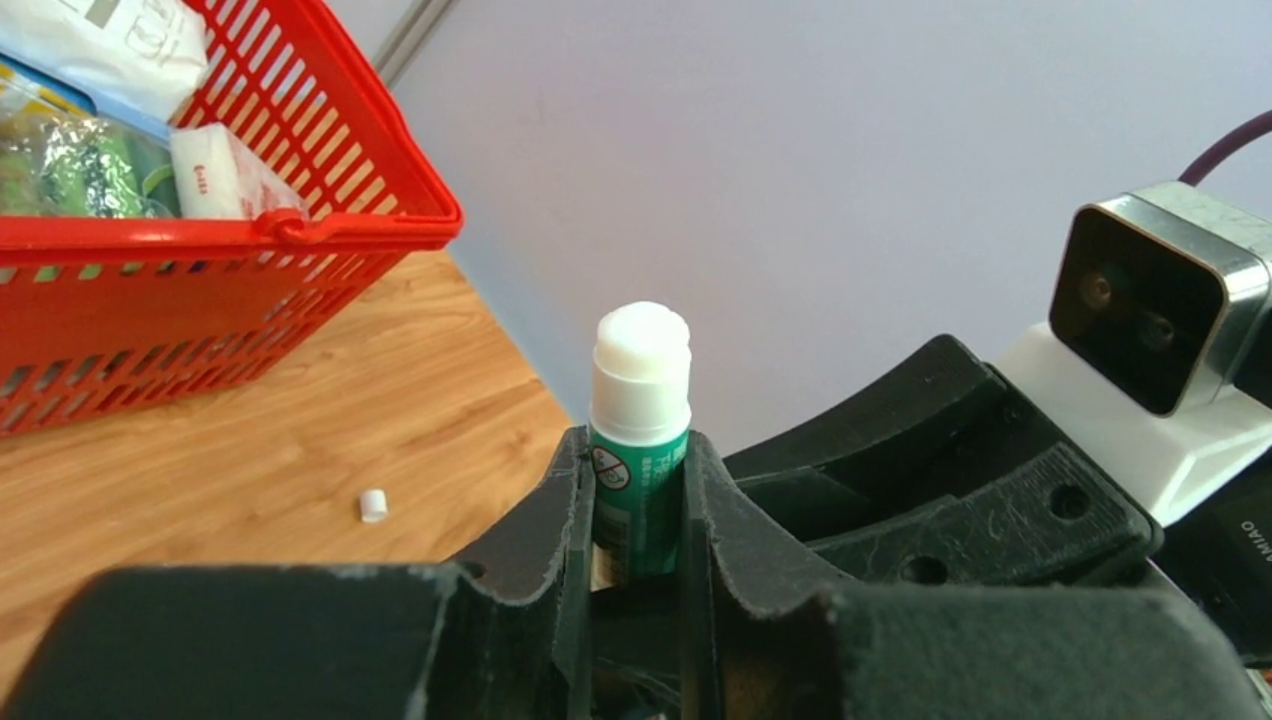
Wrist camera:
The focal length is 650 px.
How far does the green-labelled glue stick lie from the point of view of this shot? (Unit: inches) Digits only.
4.4
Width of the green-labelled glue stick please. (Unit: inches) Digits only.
0.7
